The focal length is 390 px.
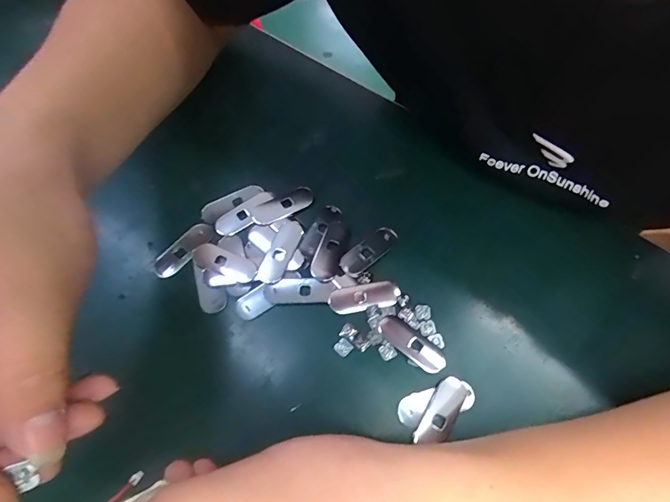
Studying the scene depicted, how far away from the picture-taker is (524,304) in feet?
0.904

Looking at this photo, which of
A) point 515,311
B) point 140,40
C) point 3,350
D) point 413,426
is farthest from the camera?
point 140,40

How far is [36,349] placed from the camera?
0.157 metres

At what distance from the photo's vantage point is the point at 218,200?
32.0cm

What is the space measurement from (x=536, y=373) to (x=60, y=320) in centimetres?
26.5

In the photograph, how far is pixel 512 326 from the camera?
10.63 inches

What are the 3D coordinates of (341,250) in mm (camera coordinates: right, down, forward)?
(6, 0, 298)

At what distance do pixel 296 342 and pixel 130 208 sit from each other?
16.7 centimetres

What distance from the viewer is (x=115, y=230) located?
0.311 meters

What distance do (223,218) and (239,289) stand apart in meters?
0.060

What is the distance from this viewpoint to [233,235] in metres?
0.308

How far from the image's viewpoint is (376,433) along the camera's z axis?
0.246m

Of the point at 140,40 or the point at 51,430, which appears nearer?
the point at 51,430

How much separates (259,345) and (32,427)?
0.441ft

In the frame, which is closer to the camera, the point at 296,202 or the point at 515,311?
the point at 515,311

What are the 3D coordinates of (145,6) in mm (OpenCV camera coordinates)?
(-138, -181, 303)

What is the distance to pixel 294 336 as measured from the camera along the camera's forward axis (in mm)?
277

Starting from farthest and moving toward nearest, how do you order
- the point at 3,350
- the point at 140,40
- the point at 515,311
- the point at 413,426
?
1. the point at 140,40
2. the point at 515,311
3. the point at 413,426
4. the point at 3,350

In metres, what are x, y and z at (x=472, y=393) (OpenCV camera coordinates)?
(0.091, 0.094, 0.251)

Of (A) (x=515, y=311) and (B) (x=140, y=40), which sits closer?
(A) (x=515, y=311)

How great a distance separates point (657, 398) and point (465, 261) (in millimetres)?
143

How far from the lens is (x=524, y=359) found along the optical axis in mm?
260
